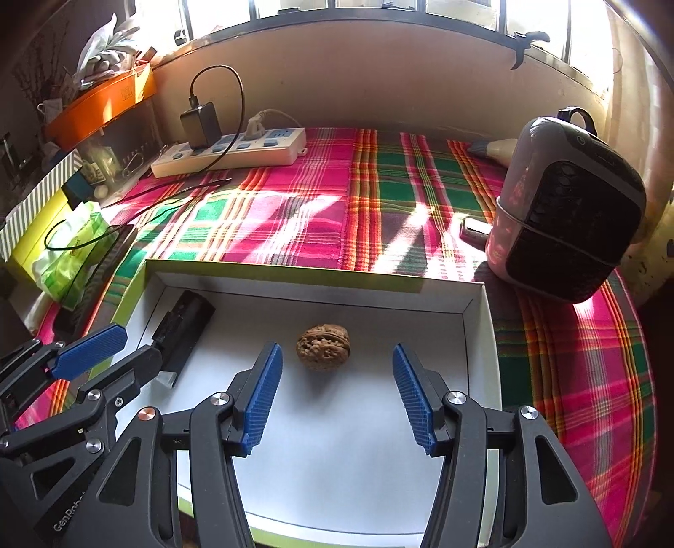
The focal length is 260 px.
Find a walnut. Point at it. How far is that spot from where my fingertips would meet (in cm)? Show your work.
Where the fingertips would meet: pixel (337, 354), depth ≈ 12.9 cm
Walnut: pixel (324, 347), depth ≈ 13.0 cm
Ahead = object depth − fingertip depth = 13.0 − 12.9 = 0.1 cm
Right of the fingertips ≈ -0.7 cm
Down from the fingertips ≈ -0.3 cm
Straight-line distance = √(ahead² + right² + down²) = √(0.1² + (-0.7)² + (-0.3)²) = 0.8 cm
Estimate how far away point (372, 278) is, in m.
0.14
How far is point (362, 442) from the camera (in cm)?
12.0
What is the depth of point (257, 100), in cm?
36.8
